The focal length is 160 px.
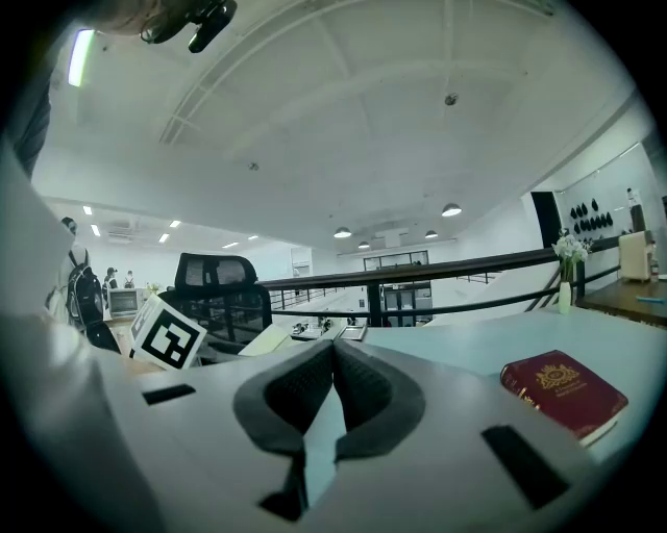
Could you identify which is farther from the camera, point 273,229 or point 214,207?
point 273,229

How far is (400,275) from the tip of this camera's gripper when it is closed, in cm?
71.4

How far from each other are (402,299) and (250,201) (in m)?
6.705

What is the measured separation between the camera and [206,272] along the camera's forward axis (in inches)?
20.89

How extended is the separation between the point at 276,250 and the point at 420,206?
5.481 meters

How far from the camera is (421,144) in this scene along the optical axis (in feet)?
7.782

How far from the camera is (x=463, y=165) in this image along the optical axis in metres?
2.616

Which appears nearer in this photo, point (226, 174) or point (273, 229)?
point (226, 174)

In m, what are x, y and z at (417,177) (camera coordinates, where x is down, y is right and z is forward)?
(-2.079, 1.985, 3.244)

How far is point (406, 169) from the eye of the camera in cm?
304.5

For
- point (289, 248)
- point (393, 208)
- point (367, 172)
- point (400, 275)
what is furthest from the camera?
point (289, 248)

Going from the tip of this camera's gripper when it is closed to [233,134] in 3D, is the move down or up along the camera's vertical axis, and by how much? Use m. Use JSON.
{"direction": "up", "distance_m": 2.018}

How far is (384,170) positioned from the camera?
123.06 inches

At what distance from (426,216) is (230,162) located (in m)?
5.457

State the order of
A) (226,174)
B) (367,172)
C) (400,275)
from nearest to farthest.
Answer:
(400,275) → (226,174) → (367,172)

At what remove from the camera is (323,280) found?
0.899 meters

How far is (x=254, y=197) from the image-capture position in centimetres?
275.5

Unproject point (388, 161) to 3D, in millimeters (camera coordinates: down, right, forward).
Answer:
(-2163, 1133, 2892)

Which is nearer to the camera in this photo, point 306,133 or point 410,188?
point 306,133

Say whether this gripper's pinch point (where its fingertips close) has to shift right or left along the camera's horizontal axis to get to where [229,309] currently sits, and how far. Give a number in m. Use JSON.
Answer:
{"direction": "left", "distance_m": 0.436}

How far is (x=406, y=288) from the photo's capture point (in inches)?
257.77

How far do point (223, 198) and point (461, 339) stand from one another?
11.119ft

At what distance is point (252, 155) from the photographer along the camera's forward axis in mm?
2173

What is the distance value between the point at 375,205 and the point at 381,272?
4.133 m

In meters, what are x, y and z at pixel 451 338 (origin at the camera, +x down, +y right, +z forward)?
(0.262, 0.408, 0.443)

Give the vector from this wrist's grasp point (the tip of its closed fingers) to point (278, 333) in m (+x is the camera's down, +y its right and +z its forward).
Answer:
(0.073, -0.093, 0.154)

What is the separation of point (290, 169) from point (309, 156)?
1.442 ft
